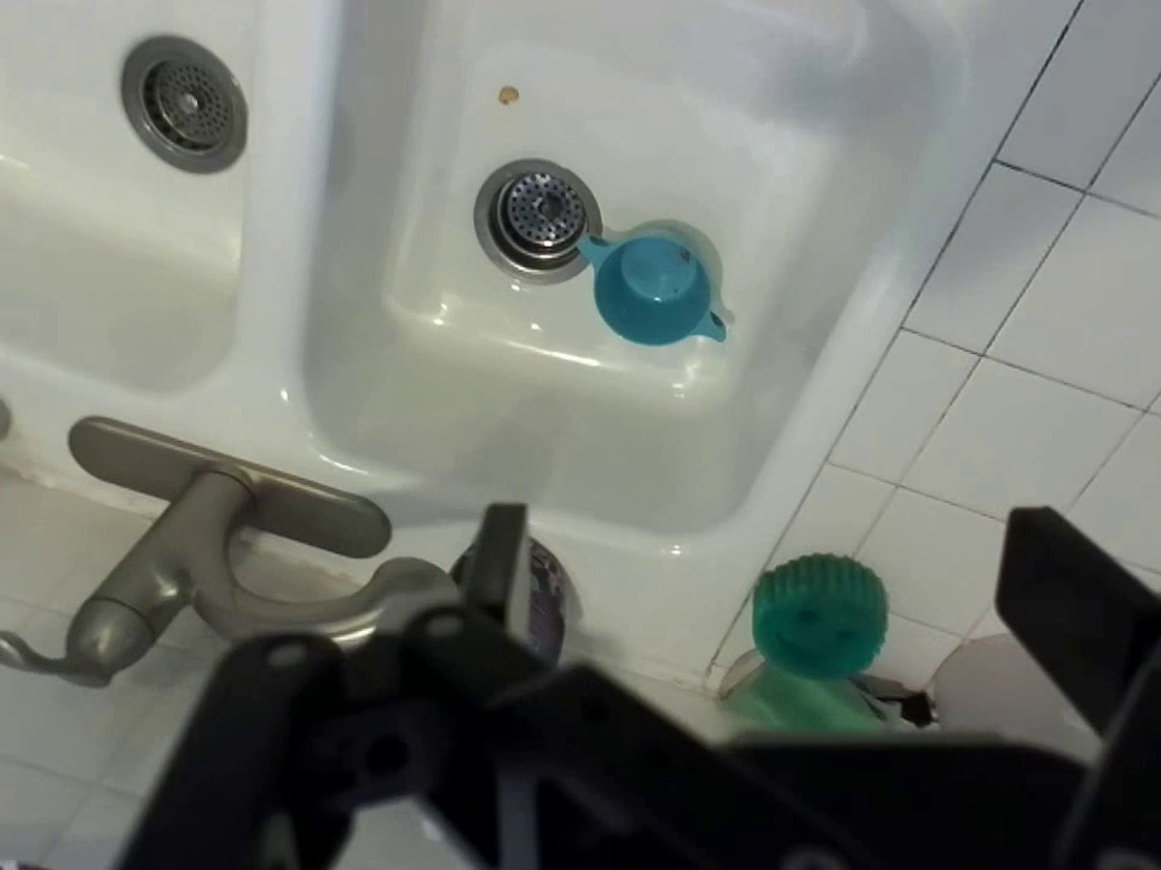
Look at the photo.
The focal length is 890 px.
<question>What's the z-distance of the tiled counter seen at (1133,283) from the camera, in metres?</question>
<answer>0.521 m or so.</answer>
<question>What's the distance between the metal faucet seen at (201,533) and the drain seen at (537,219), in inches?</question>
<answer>Around 14.6 in, point to point.</answer>
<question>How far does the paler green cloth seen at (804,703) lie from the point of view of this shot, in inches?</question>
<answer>28.0 in.</answer>
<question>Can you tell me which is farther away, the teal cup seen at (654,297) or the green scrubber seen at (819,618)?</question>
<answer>The teal cup is further.</answer>
